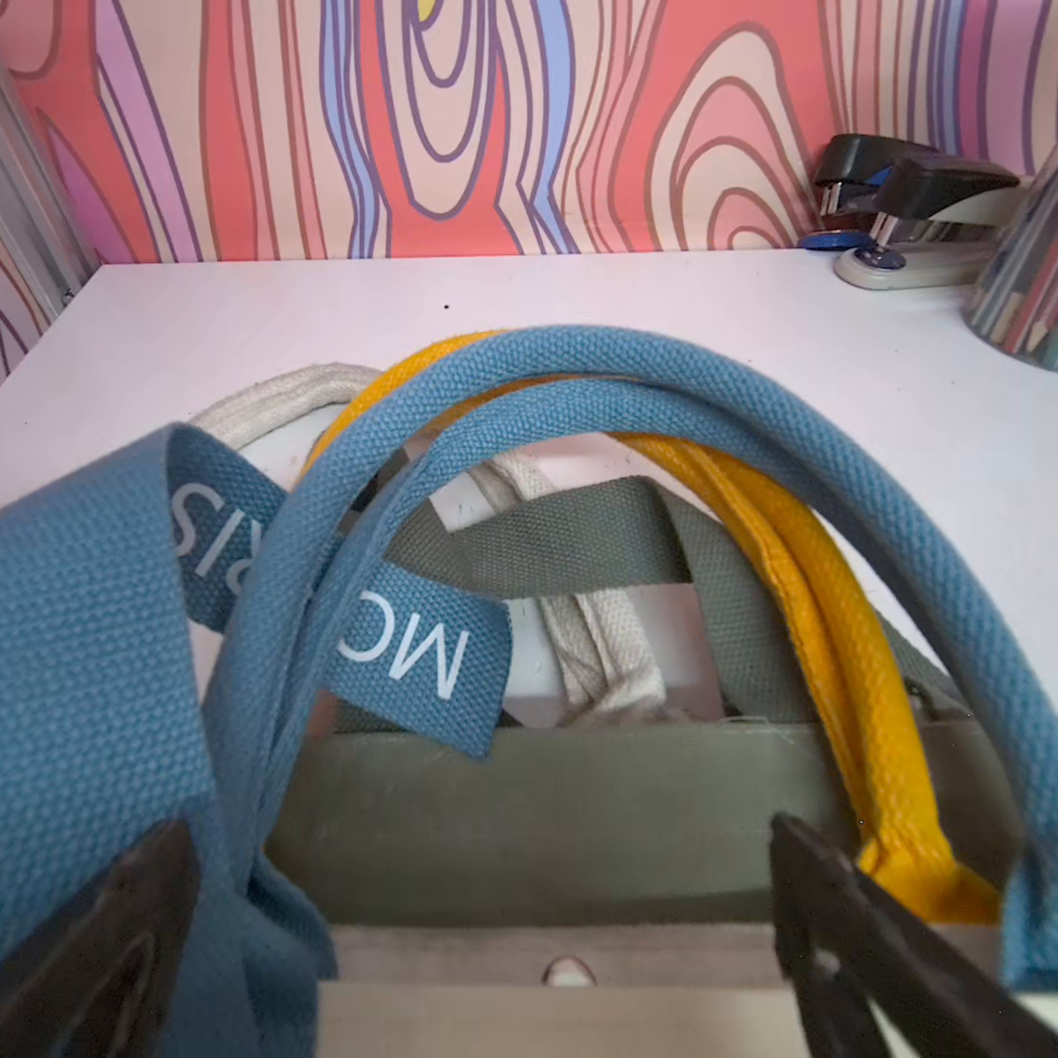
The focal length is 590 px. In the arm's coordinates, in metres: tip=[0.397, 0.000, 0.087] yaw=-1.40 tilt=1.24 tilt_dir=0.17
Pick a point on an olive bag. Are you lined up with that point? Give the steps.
Olive bag: at (539, 825)
Going straight down, the gripper lands at: (477, 925)
Error right in the picture: about 0.015 m
Error up in the picture: about 0.019 m
Picture right, in the arm's axes = (cos(yaw), sin(yaw)) = (cos(-1.40), sin(-1.40)) = (0.170, -0.985)
Picture up, in the arm's axes = (-sin(yaw), cos(yaw)) = (0.985, 0.170)
Move = error right * picture right + error up * picture up = 0.015 * (0.170, -0.985) + 0.019 * (0.985, 0.170) = (0.021, -0.012) m
New position = tip + move = (0.397, 0.000) + (0.021, -0.012) = (0.418, -0.012) m
Distance to move = sqrt(0.021^2 + (-0.012)^2) = 0.024 m
Lined up (within 0.02 m)? 0.024 >= 0.02, so no
